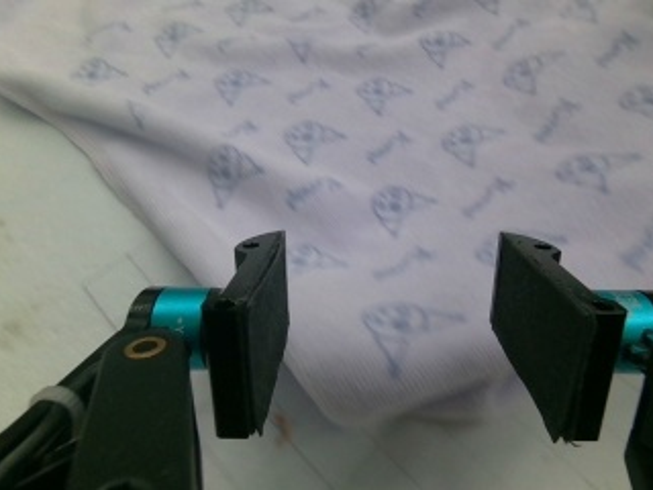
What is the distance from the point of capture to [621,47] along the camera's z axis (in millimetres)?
259

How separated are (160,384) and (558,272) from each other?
72 millimetres

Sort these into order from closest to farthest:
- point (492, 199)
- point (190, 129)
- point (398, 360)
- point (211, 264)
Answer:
point (398, 360), point (211, 264), point (492, 199), point (190, 129)

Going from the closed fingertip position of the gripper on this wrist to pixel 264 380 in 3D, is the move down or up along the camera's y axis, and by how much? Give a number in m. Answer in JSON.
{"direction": "down", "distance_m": 0.018}

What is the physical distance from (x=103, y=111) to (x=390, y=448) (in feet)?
0.691

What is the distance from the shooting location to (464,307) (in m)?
0.165

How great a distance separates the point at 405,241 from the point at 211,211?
0.086 metres

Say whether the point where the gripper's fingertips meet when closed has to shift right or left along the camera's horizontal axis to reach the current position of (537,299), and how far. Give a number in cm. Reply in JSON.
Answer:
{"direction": "right", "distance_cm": 2.6}

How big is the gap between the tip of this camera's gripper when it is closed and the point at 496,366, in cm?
6.4

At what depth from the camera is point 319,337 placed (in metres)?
0.151

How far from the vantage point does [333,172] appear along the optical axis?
0.684 ft

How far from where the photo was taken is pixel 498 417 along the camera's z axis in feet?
0.484

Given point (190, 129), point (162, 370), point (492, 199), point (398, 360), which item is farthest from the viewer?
point (190, 129)

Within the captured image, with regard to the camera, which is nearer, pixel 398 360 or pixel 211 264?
pixel 398 360

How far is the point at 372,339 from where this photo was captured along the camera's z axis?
15.2cm

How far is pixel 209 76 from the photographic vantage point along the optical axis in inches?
9.97

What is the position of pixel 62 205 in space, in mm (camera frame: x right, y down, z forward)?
(-116, -18, 200)

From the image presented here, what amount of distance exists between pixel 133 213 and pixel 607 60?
0.275 metres

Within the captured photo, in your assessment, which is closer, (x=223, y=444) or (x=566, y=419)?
(x=566, y=419)

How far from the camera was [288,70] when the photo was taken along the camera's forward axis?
25.6 cm

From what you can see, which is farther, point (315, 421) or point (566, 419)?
point (315, 421)

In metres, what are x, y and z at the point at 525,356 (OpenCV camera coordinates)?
(0.041, 0.023, 0.089)

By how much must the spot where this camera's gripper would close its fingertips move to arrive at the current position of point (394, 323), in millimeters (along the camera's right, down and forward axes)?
(9, 21, 47)

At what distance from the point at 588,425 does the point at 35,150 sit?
0.248 metres

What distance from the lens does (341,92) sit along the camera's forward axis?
246mm

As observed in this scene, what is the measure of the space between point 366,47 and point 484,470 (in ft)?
0.771

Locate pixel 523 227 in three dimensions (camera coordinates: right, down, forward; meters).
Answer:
(0.086, -0.008, 0.188)
